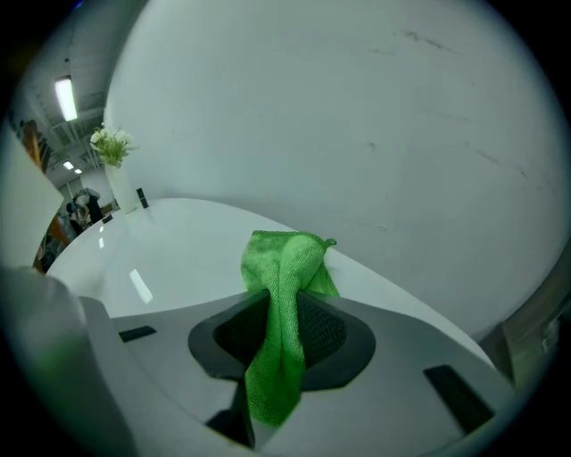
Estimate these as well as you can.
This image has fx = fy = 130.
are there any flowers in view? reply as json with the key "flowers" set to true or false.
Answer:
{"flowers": true}
For the spot at (311, 335) and the spot at (348, 169), which is farther from the camera?
Answer:
spot at (348, 169)
How far is the cloth at (285, 294) located from the spot at (193, 297), in millimetres?
Answer:
99
Does the camera see the spot at (343, 245) from a shorter distance than the cloth at (285, 294)? Reply YES or NO.
Answer:
NO
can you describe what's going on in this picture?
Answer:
a gripper with dark fingers is holding a green cloth over a shiny white table next to a plain pale wall. off to the left there's a white vase with white flowers, and part of a room with ceiling lights shows behind it.
For the log: distance between the spot at (205, 175) and the spot at (392, 286), in millimetres?
Answer:
426
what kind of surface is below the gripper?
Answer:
a glossy white tabletop
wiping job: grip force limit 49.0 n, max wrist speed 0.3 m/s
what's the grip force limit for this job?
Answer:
49.0 n
